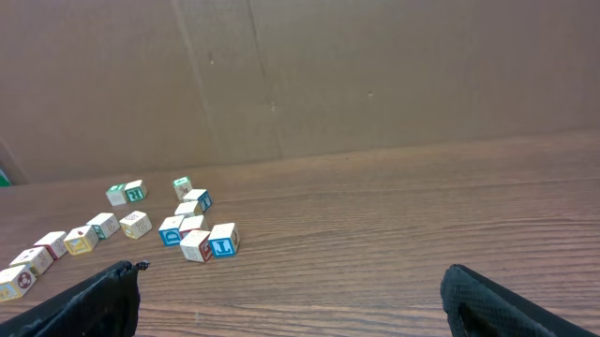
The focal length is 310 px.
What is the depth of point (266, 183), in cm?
56.2
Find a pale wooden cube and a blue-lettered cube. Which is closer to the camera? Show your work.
Pale wooden cube: pixel (136, 225), depth ≈ 46.7 cm
Blue-lettered cube: pixel (223, 239), depth ≈ 38.5 cm
Comparison: 38.5 < 46.7
Answer: blue-lettered cube
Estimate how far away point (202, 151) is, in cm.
69.0
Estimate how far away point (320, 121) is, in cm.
60.9
